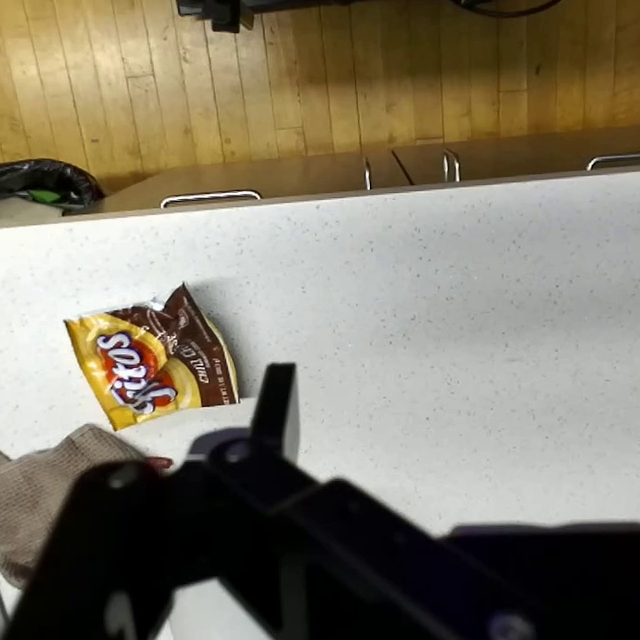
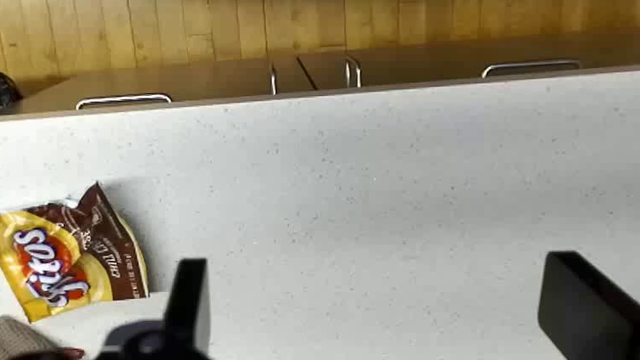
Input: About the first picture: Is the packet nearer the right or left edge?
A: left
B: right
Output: A: left
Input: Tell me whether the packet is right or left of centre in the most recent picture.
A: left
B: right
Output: A: left
